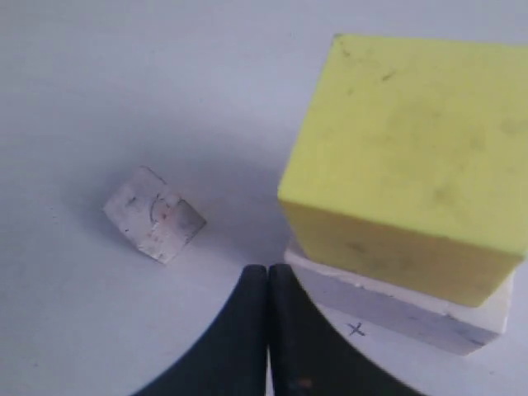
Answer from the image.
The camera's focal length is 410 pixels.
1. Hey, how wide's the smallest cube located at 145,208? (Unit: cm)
3.9 centimeters
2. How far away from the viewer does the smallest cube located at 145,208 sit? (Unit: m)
0.249 meters
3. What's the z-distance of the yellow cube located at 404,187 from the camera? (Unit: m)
0.103 meters
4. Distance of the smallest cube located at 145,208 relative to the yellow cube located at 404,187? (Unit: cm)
18.1 centimeters
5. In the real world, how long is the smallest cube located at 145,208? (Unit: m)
0.055 meters
